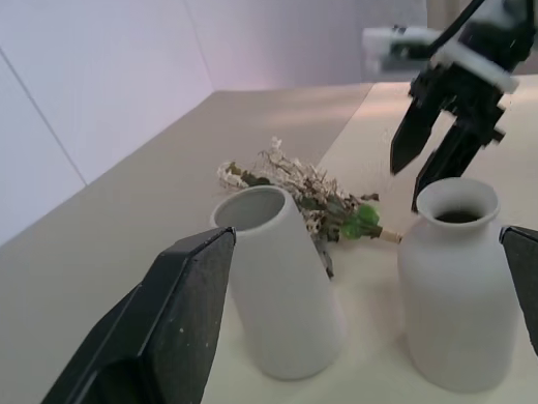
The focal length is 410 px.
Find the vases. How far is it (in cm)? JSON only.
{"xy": [271, 283], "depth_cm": 25.3}
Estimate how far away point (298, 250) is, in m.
0.26
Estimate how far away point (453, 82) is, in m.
0.29
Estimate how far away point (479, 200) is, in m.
0.23
